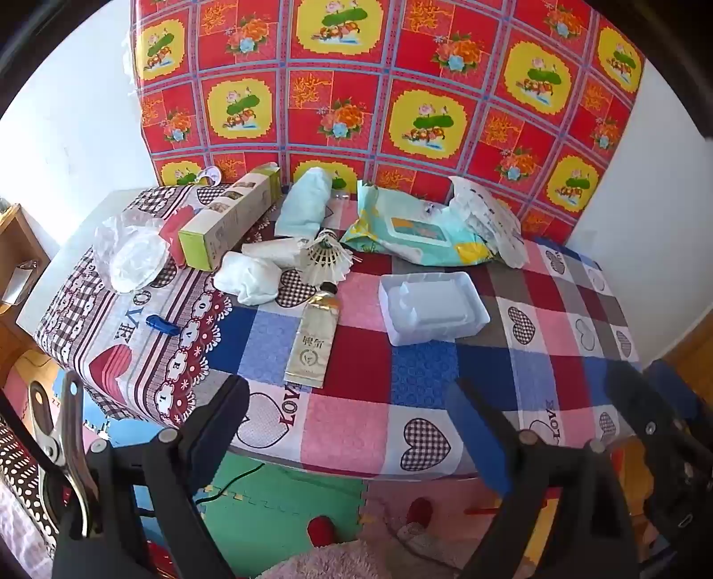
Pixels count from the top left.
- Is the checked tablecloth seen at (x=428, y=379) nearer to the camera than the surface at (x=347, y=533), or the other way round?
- the checked tablecloth seen at (x=428, y=379)
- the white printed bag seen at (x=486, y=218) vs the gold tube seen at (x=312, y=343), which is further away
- the white printed bag
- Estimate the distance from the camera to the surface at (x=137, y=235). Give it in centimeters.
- 28.0 cm
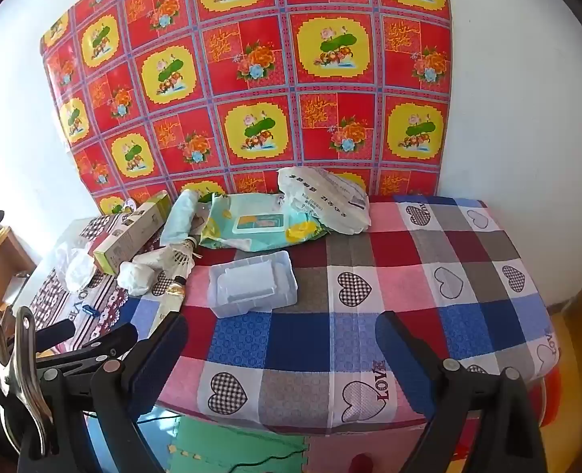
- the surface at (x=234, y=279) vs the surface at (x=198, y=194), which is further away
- the surface at (x=198, y=194)
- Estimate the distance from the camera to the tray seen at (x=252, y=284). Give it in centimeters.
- 30.5 cm
